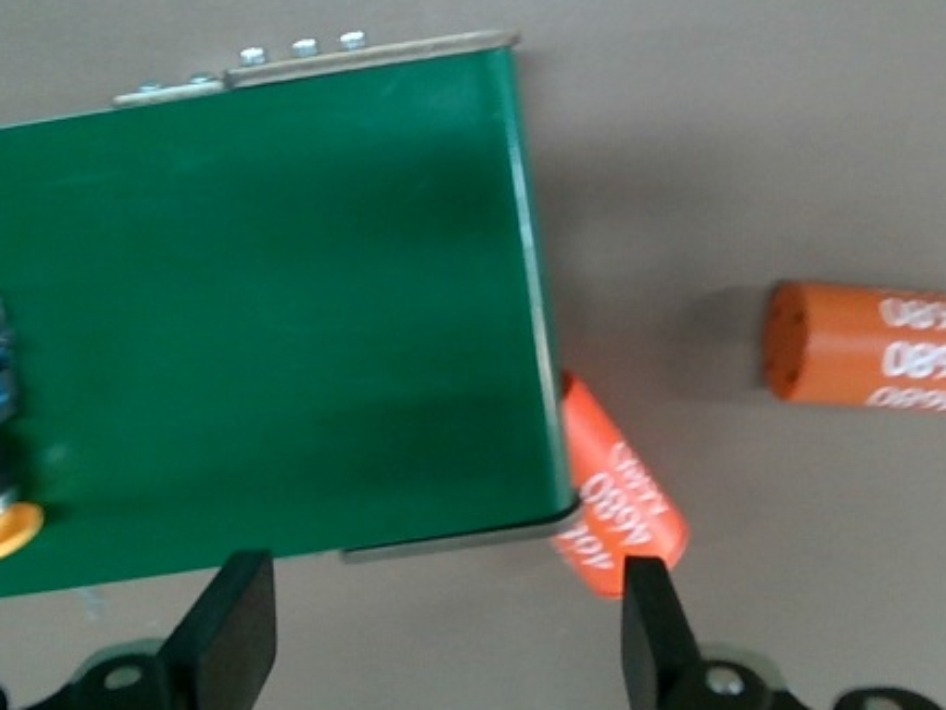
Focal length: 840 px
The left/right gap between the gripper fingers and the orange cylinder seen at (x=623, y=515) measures 0.05 meters to the right.
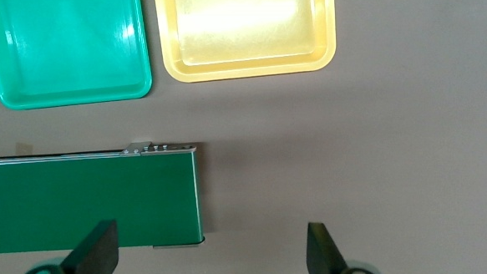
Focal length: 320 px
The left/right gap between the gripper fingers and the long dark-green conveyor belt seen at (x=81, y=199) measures 0.23 meters to the left.
